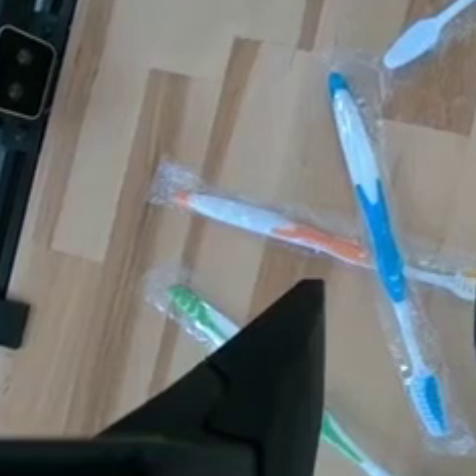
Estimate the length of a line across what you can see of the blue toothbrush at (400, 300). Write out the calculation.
Real size ≈ 18.7 cm
Opposite edges: (339, 73), (436, 435)
Apparent size = √((436 − 339)² + (435 − 73)²) = 375 px
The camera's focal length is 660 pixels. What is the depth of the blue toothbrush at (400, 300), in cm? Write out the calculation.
Distance = focal length × real size ÷ apparent size = 660 × 18.7 ÷ 375 = 32.9 cm
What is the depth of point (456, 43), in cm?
33.5
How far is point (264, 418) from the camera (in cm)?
6.2
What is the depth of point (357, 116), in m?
0.333
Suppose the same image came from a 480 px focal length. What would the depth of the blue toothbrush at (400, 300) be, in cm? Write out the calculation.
Distance = focal length × real size ÷ apparent size = 480 × 18.7 ÷ 375 = 23.9 cm
